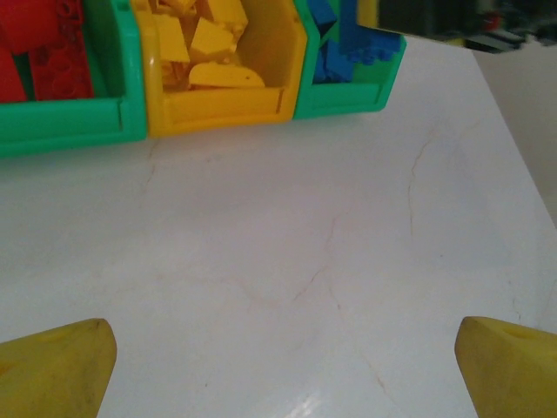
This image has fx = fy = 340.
Tell me if the lego located at (28, 21) is further right than the fingers.
Answer: No
Measured only along the gripper's pointing direction, how far away from the fingertips is the lego located at (28, 21)?
Answer: Roughly 152 mm
For the tool to point directly at the lego located at (28, 21), does it move up or down in the camera picture?
Answer: Up
